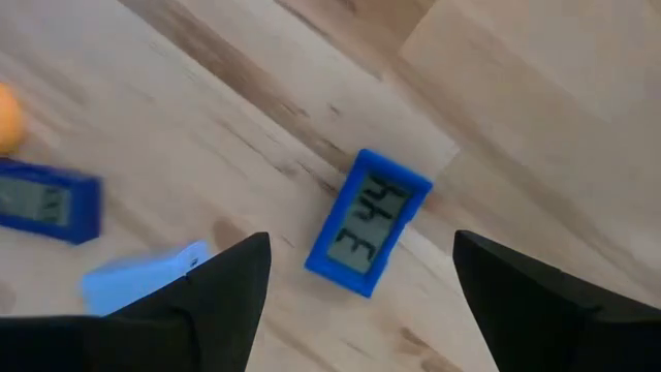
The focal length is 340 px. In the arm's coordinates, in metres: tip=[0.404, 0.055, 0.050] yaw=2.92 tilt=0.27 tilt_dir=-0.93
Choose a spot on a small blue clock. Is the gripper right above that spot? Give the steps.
Small blue clock: at (369, 224)
Where the gripper would land: (380, 209)
Offset right in the picture ≈ -0.005 m
Offset up in the picture ≈ -0.007 m
Picture right, in the arm's axes = (cos(yaw), sin(yaw)) = (cos(2.92), sin(2.92)) = (-0.976, 0.220)
Picture up, in the arm's axes = (-sin(yaw), cos(yaw)) = (-0.220, -0.976)
Move = offset right * picture right + offset up * picture up = -0.005 * (-0.976, 0.220) + (-0.007) * (-0.220, -0.976) = (0.006, 0.006) m
New position = tip + move = (0.404, 0.055) + (0.006, 0.006) = (0.410, 0.061) m
Length of the move = sqrt(0.006^2 + 0.006^2) = 0.008 m
Lined up (within 0.02 m)? 0.008 < 0.02, so yes
